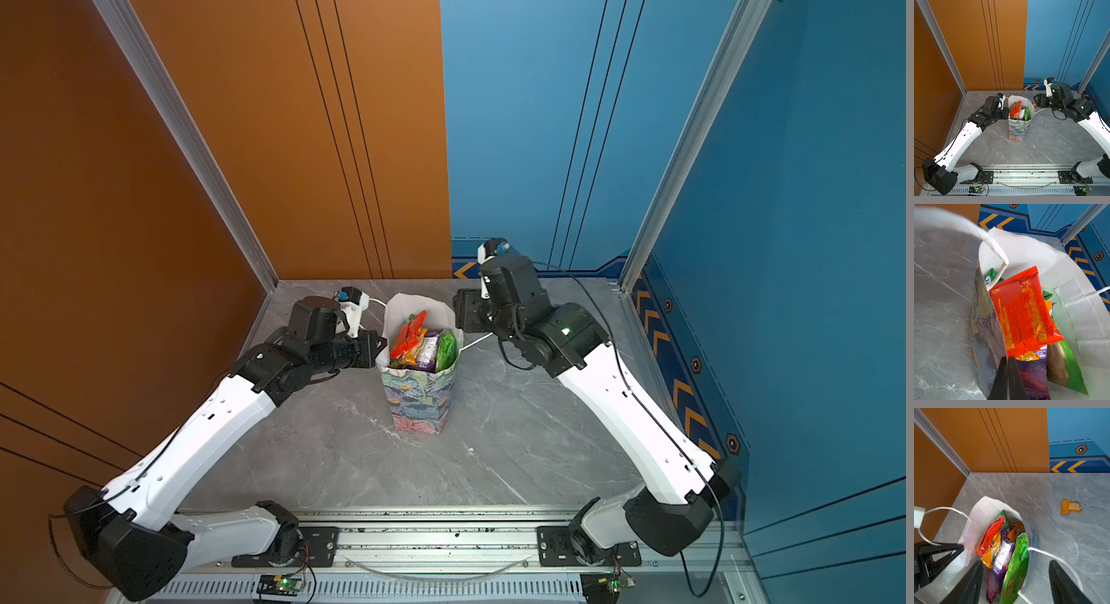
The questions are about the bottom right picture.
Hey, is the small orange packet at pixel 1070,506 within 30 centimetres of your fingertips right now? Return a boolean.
false

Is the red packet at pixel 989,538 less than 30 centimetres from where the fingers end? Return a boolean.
true

